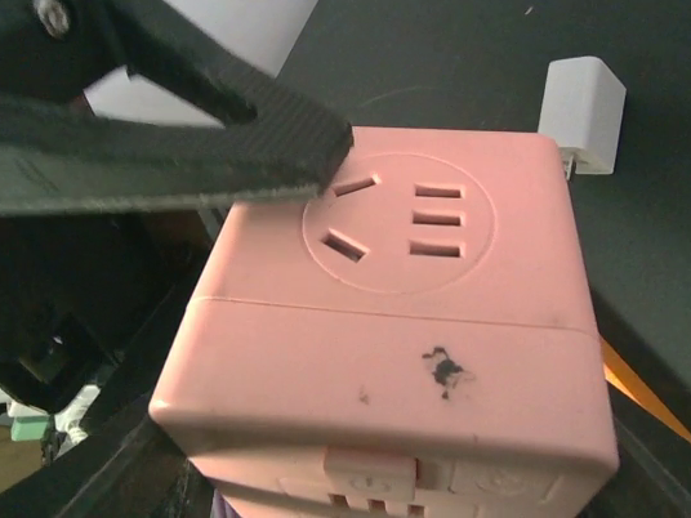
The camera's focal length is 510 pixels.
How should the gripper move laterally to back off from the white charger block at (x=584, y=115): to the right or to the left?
left
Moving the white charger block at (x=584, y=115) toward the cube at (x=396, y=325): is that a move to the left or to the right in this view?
left
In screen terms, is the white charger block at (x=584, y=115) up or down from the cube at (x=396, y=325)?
up
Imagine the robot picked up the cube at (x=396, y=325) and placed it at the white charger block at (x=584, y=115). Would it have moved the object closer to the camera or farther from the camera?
farther
